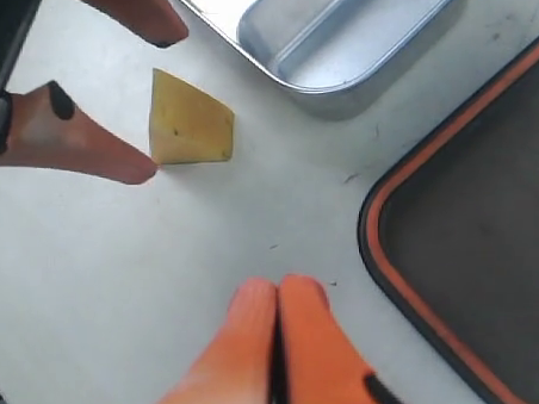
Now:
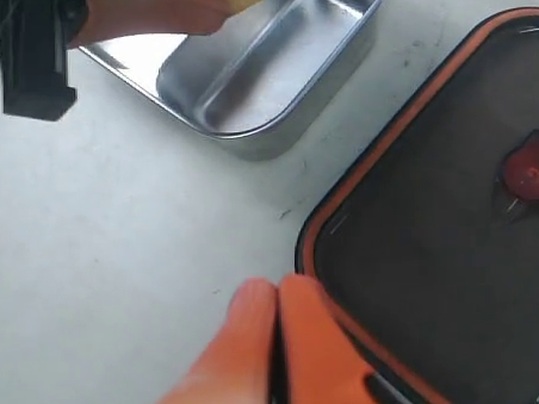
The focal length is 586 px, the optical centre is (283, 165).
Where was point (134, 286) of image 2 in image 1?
[192, 232]
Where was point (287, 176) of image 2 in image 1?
[358, 141]
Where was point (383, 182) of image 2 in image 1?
[458, 157]
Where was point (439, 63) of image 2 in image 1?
[532, 40]
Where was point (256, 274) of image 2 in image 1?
[317, 235]
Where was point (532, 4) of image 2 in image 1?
out of view
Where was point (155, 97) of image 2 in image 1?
[236, 43]
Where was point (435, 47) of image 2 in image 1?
[529, 22]
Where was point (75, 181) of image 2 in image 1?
[143, 122]
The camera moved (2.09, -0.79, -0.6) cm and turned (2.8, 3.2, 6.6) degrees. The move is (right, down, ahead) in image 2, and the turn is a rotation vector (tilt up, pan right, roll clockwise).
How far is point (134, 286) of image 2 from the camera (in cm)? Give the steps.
In image 1: (192, 232)
Lens distortion: small
Without the rotation = (192, 232) rotated by (-2.8, -3.2, -6.6) degrees = (168, 274)
Parallax in x = 168 - 134 = 34 px
Pixels from centre = 168 - 283 = -115 px
Depth = (focal length × move right - pixels from centre × move ahead) / parallax = (586 × 2.09 - (-115) × (-0.6)) / 34 = (1224.74 - 69) / 34 = 1155.74 / 34 = 34.0 cm
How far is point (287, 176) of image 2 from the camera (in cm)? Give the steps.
In image 1: (358, 141)
Lens distortion: small
Without the rotation = (358, 141) rotated by (-2.8, -3.2, -6.6) degrees = (323, 163)
Parallax in x = 323 - 287 = 36 px
Pixels from centre = 323 - 283 = 40 px
Depth = (focal length × move right - pixels from centre × move ahead) / parallax = (586 × 2.09 - 40 × (-0.6)) / 36 = (1224.74 - (-24)) / 36 = 1248.74 / 36 = 34.7 cm
